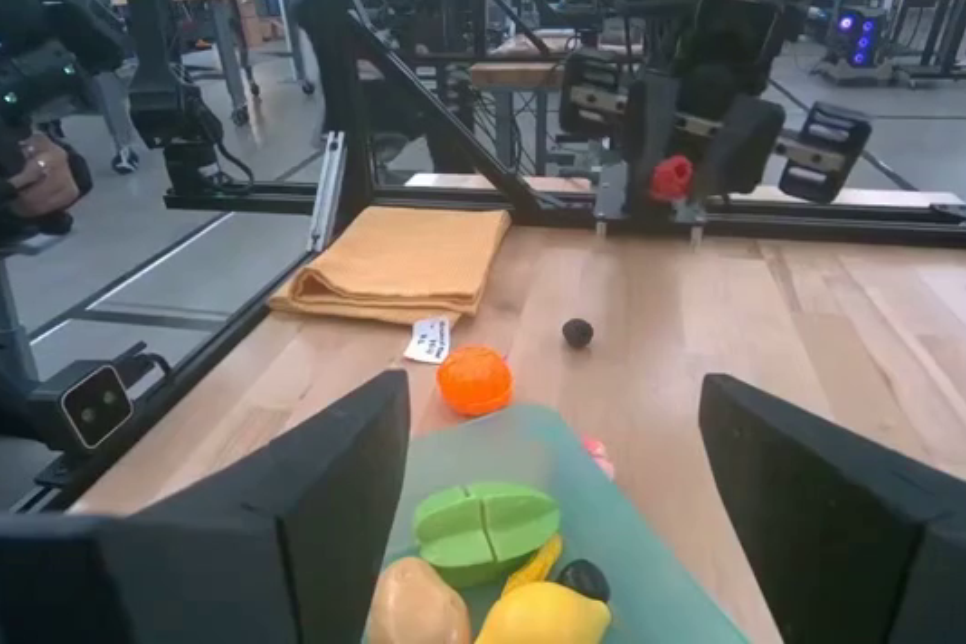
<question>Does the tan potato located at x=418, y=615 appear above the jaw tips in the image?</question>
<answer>no</answer>
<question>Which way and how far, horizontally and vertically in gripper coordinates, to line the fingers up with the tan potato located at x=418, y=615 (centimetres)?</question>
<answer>4.5 centimetres left, 15.1 centimetres down</answer>
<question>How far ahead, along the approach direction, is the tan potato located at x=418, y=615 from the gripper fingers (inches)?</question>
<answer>3.5 inches</answer>
